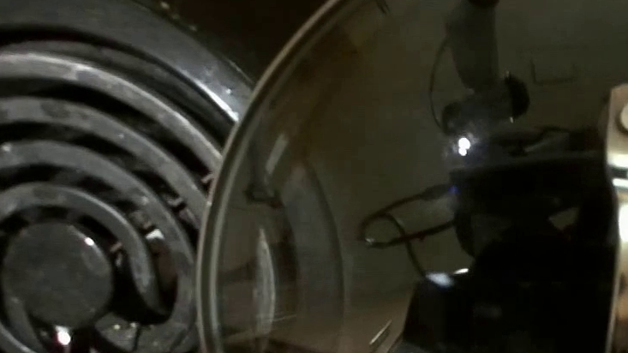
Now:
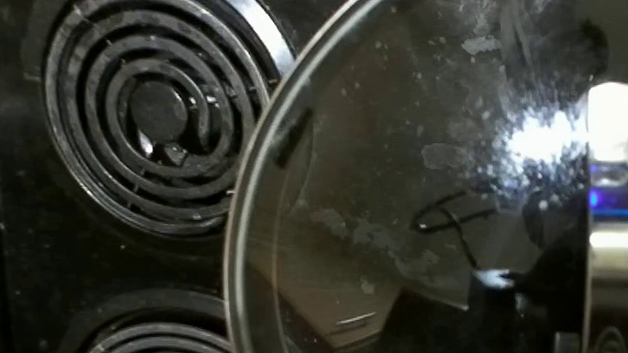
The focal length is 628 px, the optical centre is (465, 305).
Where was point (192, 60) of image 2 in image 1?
[87, 164]
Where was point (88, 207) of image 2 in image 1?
out of view
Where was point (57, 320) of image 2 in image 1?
out of view
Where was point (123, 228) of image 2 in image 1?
out of view
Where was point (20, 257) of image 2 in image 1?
out of view
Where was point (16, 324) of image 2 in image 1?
out of view
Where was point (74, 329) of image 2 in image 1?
out of view
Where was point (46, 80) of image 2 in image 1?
out of view
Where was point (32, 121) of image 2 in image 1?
out of view
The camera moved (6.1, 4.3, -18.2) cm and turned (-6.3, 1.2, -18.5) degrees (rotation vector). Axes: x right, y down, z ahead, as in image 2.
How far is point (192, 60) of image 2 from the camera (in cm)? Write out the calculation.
In image 1: (87, 164)
Lens distortion: small
Without the rotation = (87, 164) rotated by (6.3, -1.2, 18.5) degrees = (132, -35)
Parallax in y = -35 − 60 = -95 px
Pixels from centre = -35 − 305 = -340 px
Depth = (focal length × move down − pixels from centre × move ahead) ÷ parallax = (628 × 4.3 − (-340) × (-18.2)) ÷ (-95) = (2700.4 − 6188) ÷ (-95) = -3487.6 ÷ (-95) = 36.7 cm
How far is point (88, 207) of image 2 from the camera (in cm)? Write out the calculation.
In image 1: out of view, so can't triangulate
Estimated depth ≈ 42.5 cm
